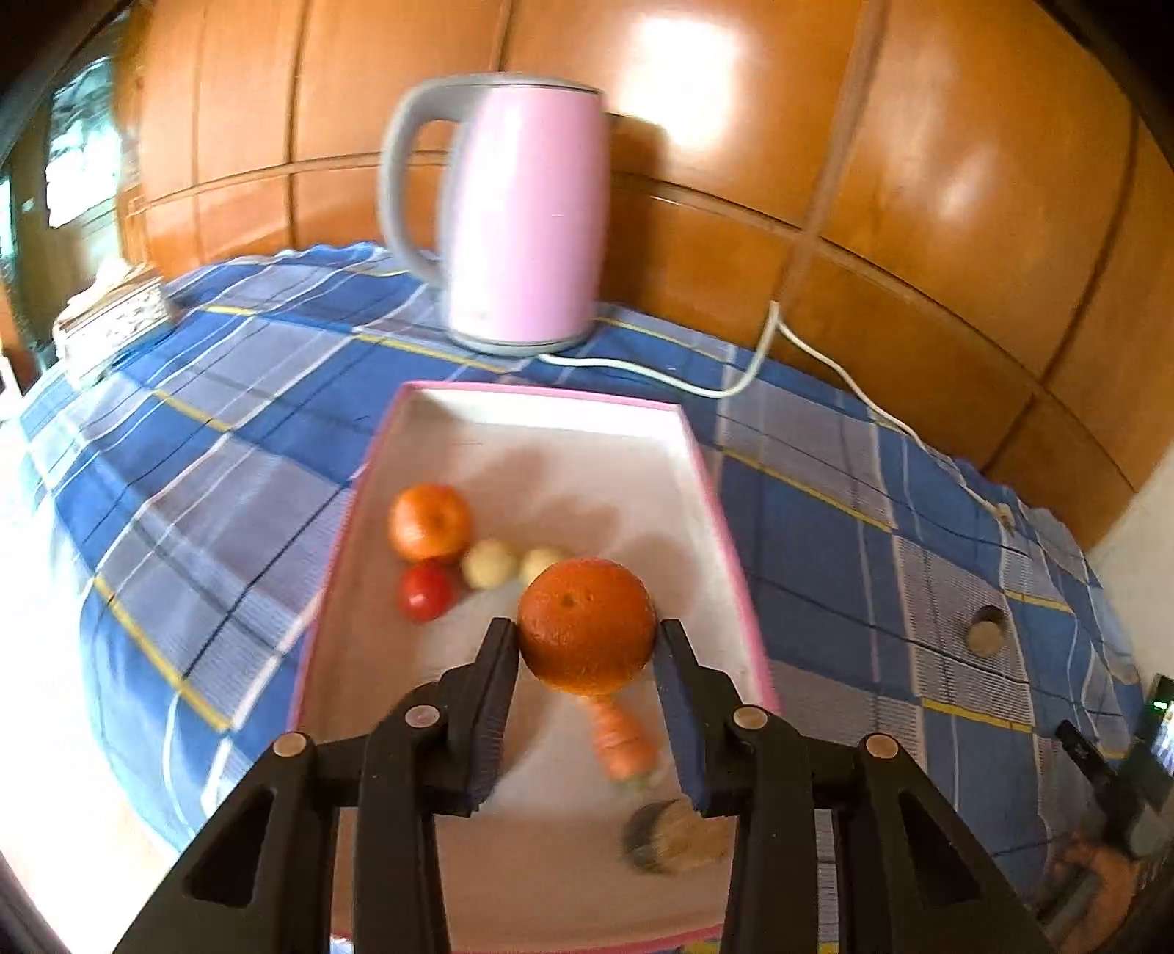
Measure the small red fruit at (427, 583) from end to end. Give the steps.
Actual size ≈ 2.6 cm
Edges: (427, 561), (427, 621)
Apparent size = 621 - 561 = 60 px
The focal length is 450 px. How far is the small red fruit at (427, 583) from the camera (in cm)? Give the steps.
Distance = focal length · actual size / apparent size = 450 · 2.6 / 60 = 19.5 cm
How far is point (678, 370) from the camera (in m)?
0.398
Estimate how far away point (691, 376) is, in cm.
39.6
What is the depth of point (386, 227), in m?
0.275
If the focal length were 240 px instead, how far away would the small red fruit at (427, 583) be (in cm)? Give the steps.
Distance = focal length · actual size / apparent size = 240 · 2.6 / 60 = 10.4 cm
